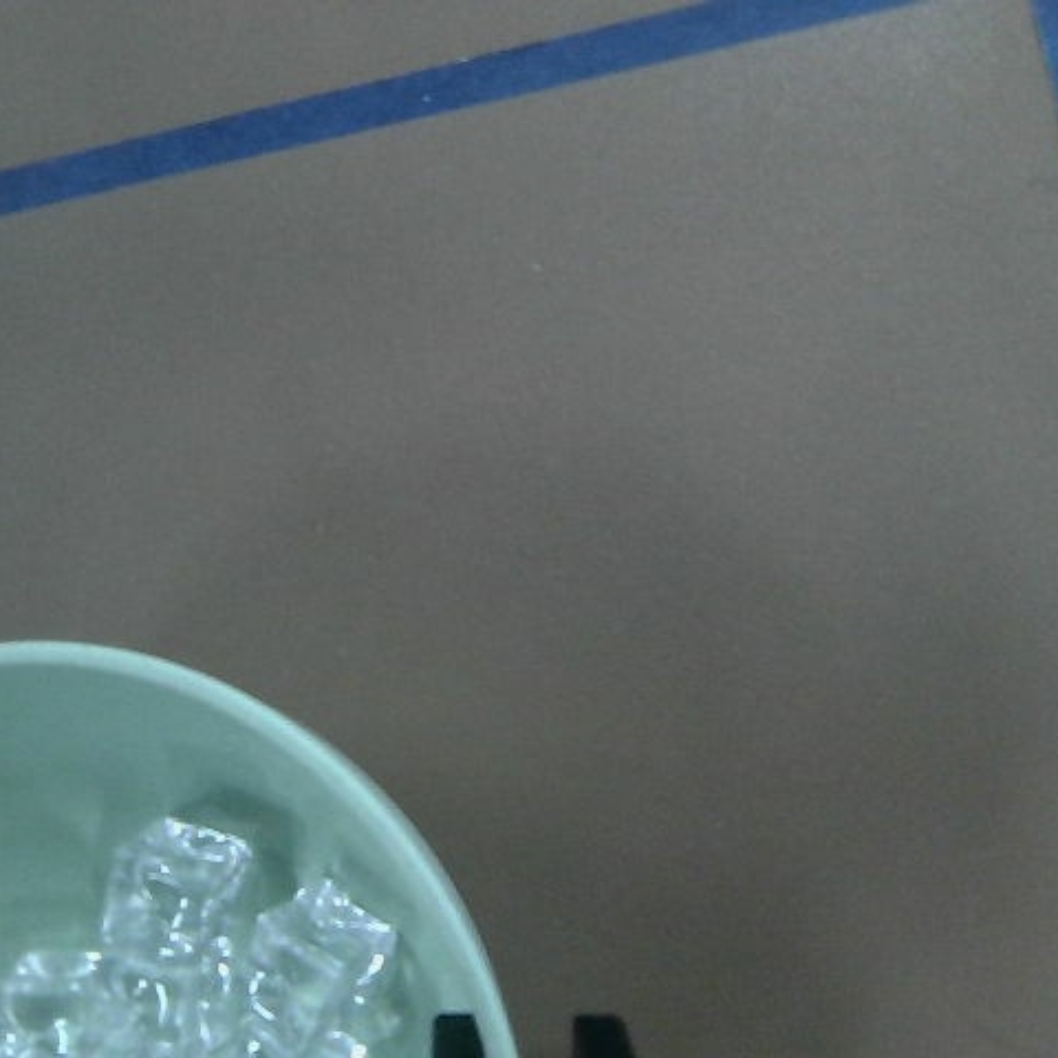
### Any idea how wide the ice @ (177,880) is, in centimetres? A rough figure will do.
2 centimetres

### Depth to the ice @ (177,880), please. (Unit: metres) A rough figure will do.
0.18 metres

